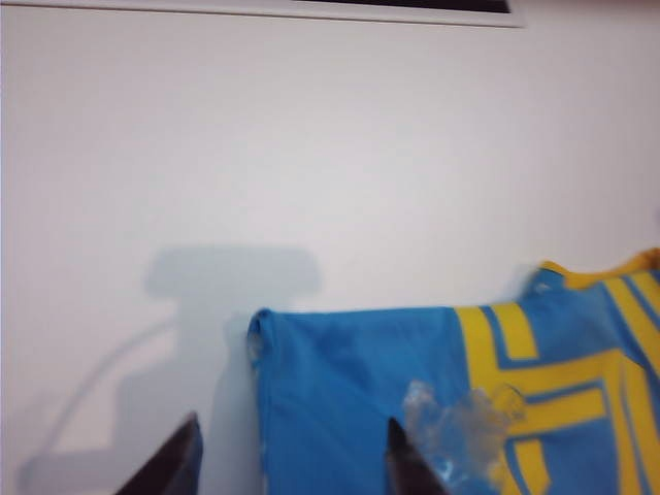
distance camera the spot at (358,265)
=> around 27.7 centimetres
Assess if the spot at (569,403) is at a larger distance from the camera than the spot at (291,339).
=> yes
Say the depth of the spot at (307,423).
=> around 21.6 centimetres
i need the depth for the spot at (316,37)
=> around 31.9 centimetres
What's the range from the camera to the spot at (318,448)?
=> around 21.4 centimetres
